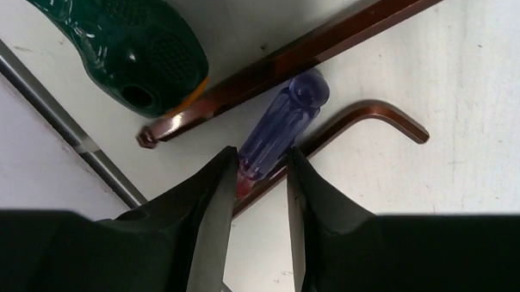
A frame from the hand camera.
Query: Does `assert z(the metal strip at (52, 120)) >= z(the green screwdriver handle at (112, 16))` pass, with z the distance along the camera's optical axis?
Result: Yes
Query: Suppose a coordinate system puts the longer hex key at (387, 8) at a lower x than the blue-handled screwdriver at (288, 120). Toward which image side, left or right, does x increase?
Result: Left
Query: Would the claim 'the blue-handled screwdriver at (288, 120) sits to the left of the metal strip at (52, 120) from the camera's view' be accurate?
Result: No
Query: To drag the metal strip at (52, 120) toward the centre of the photo, which way should it be pulled, right or left?
Result: Right
Query: Someone ordered these by distance from the lens, farthest first: the metal strip at (52, 120), then the green screwdriver handle at (112, 16). Is that correct or wrong?
Result: Correct
Query: To grab the green screwdriver handle at (112, 16) from the side while staying clear of the longer hex key at (387, 8), approach from its left or right side, camera's view?
Result: Left
